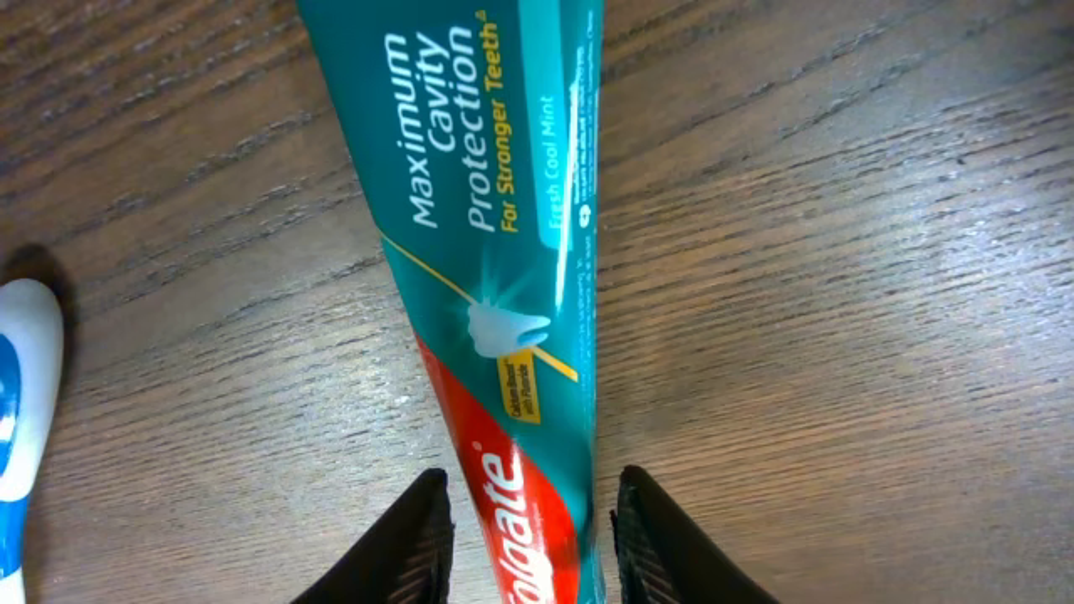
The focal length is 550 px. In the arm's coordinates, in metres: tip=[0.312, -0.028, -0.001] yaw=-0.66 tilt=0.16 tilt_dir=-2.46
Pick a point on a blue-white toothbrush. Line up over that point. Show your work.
Blue-white toothbrush: at (31, 321)
Where the gripper would land: (532, 495)
Error right in the picture ≈ -0.074 m
Error up in the picture ≈ 0.034 m
Picture right, in the arm's axes = (cos(yaw), sin(yaw)) = (cos(-0.66), sin(-0.66)) = (0.790, -0.613)
Picture up, in the arm's axes = (-sin(yaw), cos(yaw)) = (0.613, 0.790)
Move = error right · picture right + error up · picture up = -0.074 · (0.790, -0.613) + 0.034 · (0.613, 0.790) = (-0.038, 0.072) m
New position = tip + move = (0.312, -0.028) + (-0.038, 0.072) = (0.274, 0.044) m
Length of the move = √((-0.038)² + 0.072²) = 0.081 m
Lined up already (within 0.02 m)? 0.081 ≥ 0.02, so no
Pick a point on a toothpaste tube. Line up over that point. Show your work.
Toothpaste tube: at (464, 76)
Where the gripper would land: (532, 495)
Error right in the picture ≈ -0.006 m
Error up in the picture ≈ 0.070 m
Picture right, in the arm's axes = (cos(yaw), sin(yaw)) = (cos(-0.66), sin(-0.66)) = (0.790, -0.613)
Picture up, in the arm's axes = (-sin(yaw), cos(yaw)) = (0.613, 0.790)
Move = error right · picture right + error up · picture up = -0.006 · (0.790, -0.613) + 0.070 · (0.613, 0.790) = (0.038, 0.059) m
New position = tip + move = (0.312, -0.028) + (0.038, 0.059) = (0.350, 0.031) m
Length of the move = √(0.038² + 0.059²) = 0.070 m
Lined up already (within 0.02 m)? 0.070 ≥ 0.02, so no
